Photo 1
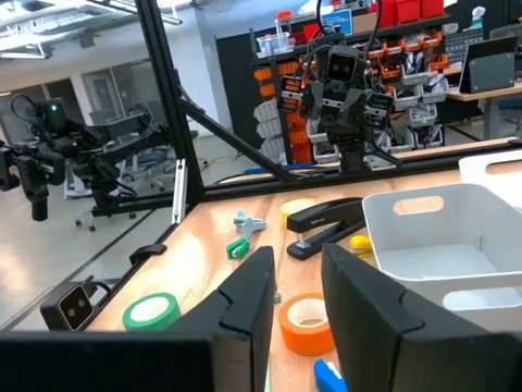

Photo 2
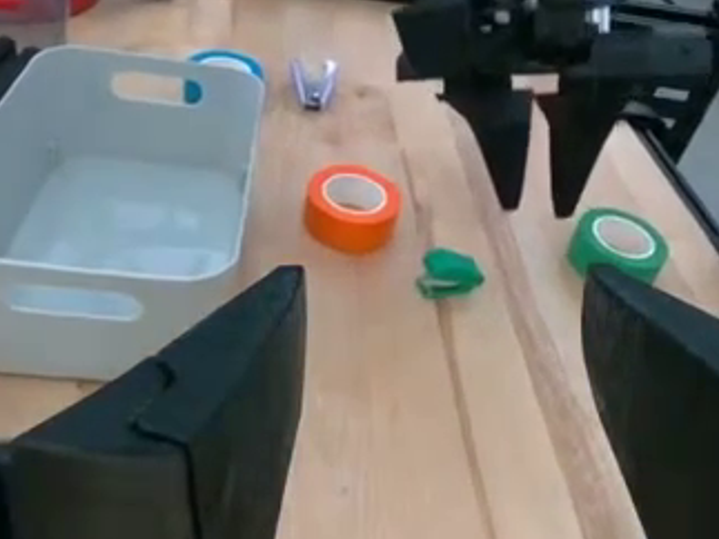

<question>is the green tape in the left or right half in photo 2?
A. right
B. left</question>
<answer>A</answer>
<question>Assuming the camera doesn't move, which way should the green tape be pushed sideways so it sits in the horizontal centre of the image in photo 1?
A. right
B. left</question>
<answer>A</answer>
